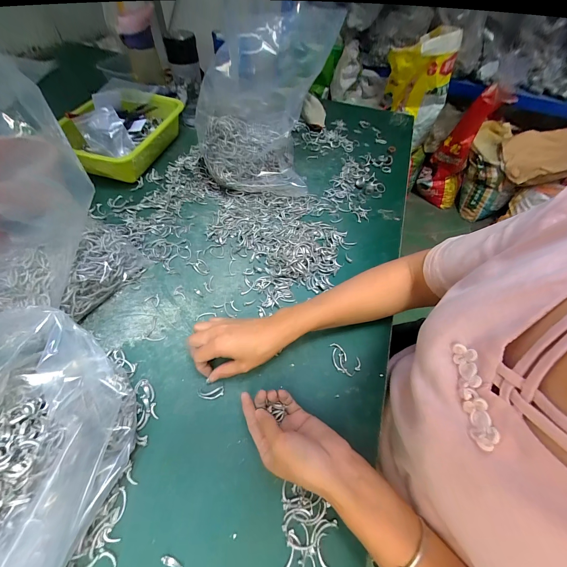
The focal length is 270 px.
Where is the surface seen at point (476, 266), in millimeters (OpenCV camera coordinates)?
(195, -17, 269)

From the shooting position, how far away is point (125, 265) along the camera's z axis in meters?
0.431

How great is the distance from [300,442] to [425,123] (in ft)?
5.915

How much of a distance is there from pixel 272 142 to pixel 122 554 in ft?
2.143

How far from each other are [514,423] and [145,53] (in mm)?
1122

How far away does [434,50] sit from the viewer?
1.294 metres

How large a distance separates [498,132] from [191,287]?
2126 mm

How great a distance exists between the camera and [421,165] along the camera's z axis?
1.763 meters

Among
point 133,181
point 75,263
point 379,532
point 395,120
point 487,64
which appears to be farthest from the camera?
point 487,64

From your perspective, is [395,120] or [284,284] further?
[395,120]

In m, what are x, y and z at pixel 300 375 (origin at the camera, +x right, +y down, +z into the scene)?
(0.023, 0.127, 0.367)

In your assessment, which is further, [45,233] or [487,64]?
[487,64]

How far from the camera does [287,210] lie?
54.0cm

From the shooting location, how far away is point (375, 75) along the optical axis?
154.7 centimetres

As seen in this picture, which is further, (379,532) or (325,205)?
(325,205)

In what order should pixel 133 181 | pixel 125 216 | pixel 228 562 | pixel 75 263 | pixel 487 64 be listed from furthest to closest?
pixel 487 64
pixel 133 181
pixel 125 216
pixel 75 263
pixel 228 562

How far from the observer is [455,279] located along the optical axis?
294 millimetres

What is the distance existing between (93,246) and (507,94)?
2010 millimetres

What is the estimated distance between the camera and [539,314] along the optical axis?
0.185 meters

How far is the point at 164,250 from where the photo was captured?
1.563 feet

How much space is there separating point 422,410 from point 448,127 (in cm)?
209.7

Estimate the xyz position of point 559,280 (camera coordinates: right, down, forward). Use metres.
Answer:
(0.187, -0.002, 0.181)

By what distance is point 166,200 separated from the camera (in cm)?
54.8
